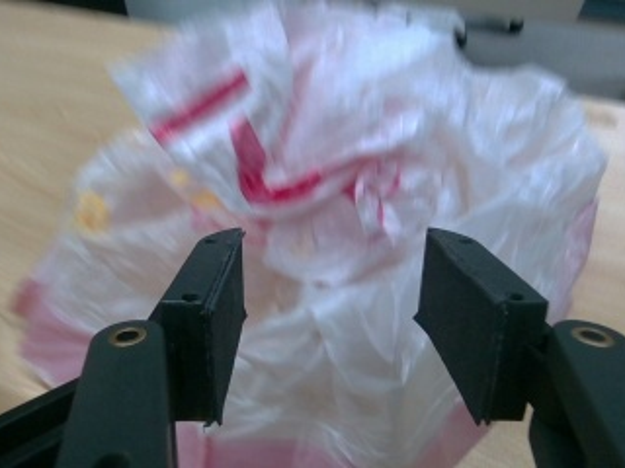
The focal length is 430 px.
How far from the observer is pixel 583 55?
5.428ft

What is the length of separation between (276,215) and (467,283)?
2.98 inches

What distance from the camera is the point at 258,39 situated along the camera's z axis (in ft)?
0.445

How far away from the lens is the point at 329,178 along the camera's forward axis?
0.468 feet

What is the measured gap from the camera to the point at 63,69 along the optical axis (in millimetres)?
376

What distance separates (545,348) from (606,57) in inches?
79.53

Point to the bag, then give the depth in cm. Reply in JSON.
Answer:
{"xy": [344, 184], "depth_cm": 14.5}

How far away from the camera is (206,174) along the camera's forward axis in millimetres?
125

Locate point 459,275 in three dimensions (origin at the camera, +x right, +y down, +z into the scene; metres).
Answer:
(0.029, 0.008, 0.083)

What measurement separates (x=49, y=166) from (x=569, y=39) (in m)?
2.047

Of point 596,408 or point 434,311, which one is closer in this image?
point 596,408

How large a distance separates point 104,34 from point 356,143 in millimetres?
411

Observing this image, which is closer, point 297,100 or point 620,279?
point 297,100

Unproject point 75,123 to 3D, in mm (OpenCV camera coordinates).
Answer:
(-179, -83, 313)

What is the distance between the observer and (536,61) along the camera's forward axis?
5.306 feet

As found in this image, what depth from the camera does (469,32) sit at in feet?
5.881

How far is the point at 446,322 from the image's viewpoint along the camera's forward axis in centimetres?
9.0
